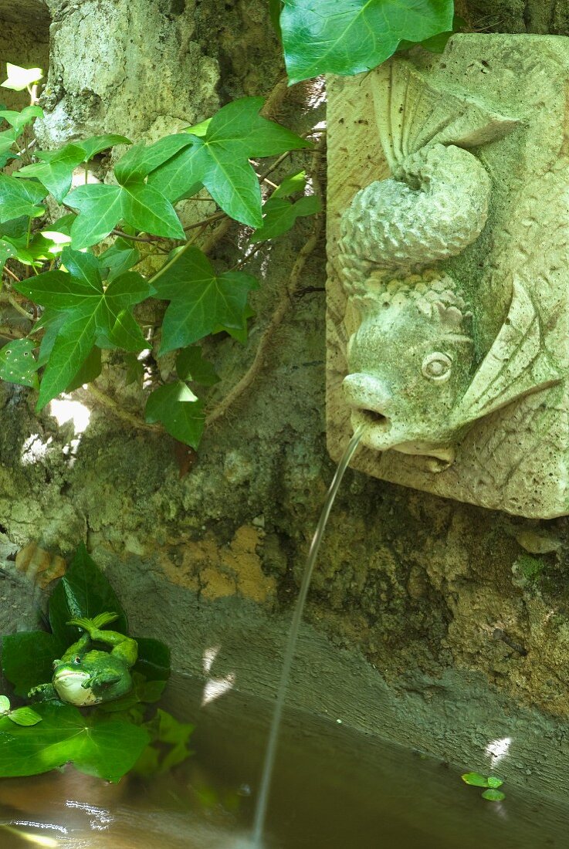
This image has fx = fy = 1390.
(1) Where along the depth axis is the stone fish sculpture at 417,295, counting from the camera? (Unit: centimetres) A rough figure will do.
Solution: 91 cm
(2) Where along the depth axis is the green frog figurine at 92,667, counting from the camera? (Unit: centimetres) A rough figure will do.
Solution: 110 cm
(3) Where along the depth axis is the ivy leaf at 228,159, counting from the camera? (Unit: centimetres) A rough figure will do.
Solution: 98 cm
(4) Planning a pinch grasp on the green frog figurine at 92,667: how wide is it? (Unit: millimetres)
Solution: 72 mm
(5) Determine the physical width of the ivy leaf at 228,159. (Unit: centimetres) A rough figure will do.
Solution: 9 cm
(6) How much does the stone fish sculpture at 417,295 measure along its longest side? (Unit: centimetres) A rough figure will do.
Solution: 26 cm
